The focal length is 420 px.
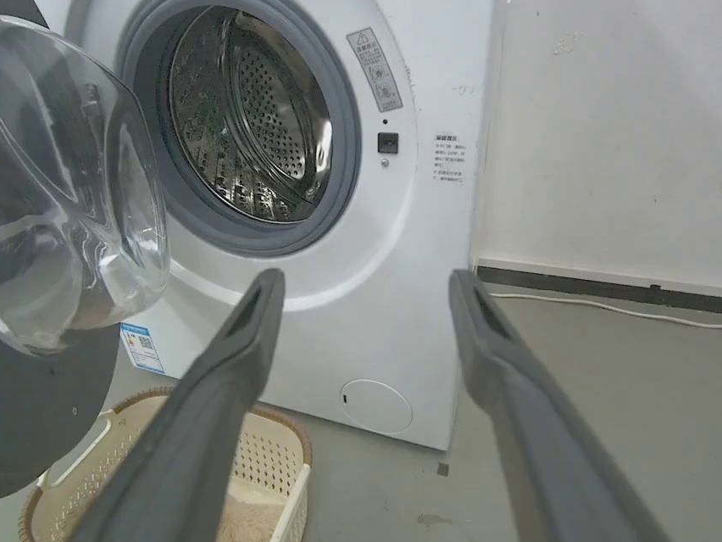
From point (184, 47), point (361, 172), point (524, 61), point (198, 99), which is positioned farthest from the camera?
point (524, 61)

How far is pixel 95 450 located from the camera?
536 millimetres

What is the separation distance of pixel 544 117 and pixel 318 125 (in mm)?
462

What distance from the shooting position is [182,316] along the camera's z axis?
2.228 feet

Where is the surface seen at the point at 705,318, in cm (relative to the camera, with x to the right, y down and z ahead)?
(75.6, 10.4, 90.4)

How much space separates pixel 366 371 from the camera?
1.971 feet

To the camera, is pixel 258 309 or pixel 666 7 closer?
pixel 258 309

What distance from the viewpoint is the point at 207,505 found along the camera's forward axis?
0.220ft

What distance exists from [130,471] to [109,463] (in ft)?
2.00

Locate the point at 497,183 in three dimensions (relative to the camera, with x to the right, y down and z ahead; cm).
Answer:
(30.5, -19.7, 93.0)

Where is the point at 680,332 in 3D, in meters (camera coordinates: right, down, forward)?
(0.678, 0.129, 0.879)

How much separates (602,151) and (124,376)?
1064 millimetres

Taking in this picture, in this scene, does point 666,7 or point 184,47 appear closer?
point 184,47

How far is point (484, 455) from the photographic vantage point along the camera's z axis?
2.173 ft

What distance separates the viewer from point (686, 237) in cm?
86.9

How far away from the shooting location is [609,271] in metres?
0.96

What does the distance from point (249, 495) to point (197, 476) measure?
62.8cm

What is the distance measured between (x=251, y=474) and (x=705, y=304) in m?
0.99

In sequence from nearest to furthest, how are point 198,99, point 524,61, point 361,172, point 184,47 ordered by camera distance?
point 361,172 → point 184,47 → point 198,99 → point 524,61

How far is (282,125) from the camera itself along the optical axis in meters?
0.87

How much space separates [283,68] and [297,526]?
2.453ft

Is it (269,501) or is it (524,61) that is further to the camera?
(524,61)

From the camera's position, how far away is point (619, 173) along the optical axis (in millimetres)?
849
